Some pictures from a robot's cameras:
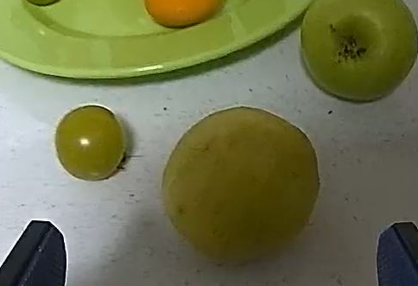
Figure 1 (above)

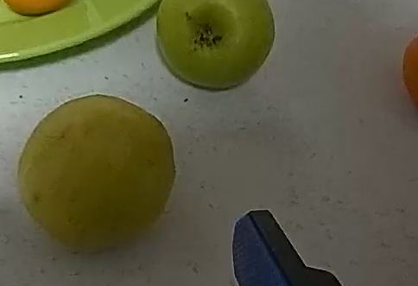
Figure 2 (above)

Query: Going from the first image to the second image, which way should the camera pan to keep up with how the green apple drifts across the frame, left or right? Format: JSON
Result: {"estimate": "left"}
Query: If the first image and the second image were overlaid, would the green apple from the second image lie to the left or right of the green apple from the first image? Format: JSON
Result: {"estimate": "left"}
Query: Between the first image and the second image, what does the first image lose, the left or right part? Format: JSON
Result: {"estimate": "right"}
